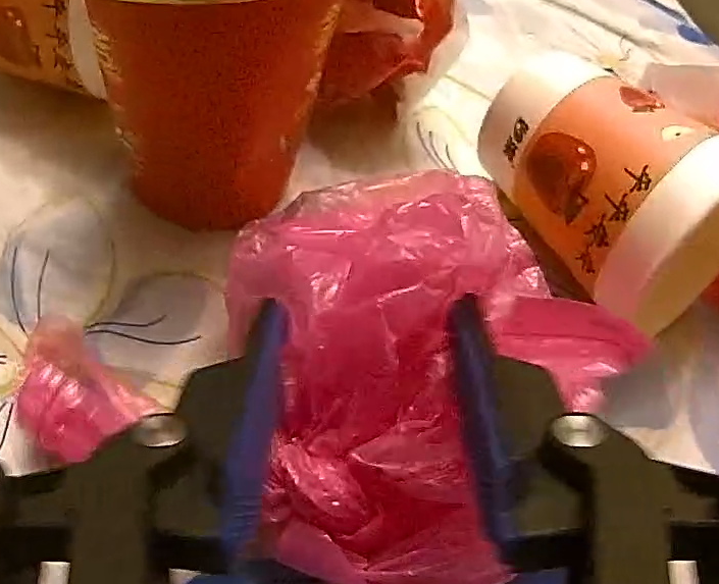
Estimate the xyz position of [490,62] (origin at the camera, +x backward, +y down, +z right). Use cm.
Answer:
(-26.9, -10.5, 6.1)

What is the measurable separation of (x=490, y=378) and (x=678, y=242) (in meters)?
0.076

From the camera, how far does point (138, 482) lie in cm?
7.2

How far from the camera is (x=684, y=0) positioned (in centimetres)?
119.9

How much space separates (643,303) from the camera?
15.2 centimetres

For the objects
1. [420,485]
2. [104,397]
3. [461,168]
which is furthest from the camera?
[461,168]

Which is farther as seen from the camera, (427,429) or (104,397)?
(104,397)

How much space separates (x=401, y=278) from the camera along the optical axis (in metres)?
0.122

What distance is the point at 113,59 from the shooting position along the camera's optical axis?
0.414 feet

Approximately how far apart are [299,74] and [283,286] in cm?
5.6

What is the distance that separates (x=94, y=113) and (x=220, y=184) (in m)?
0.070

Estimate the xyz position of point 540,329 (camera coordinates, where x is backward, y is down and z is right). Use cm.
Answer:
(-13.3, 0.9, 3.9)

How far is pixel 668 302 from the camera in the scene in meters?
0.167

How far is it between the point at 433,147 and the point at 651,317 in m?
0.102

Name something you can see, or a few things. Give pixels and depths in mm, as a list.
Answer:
- red paper cup (214,67): 127 mm
- crumpled pink plastic bag (377,404): 117 mm

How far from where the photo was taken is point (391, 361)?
4.64 inches

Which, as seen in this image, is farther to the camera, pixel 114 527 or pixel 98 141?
pixel 98 141

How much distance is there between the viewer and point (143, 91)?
132mm
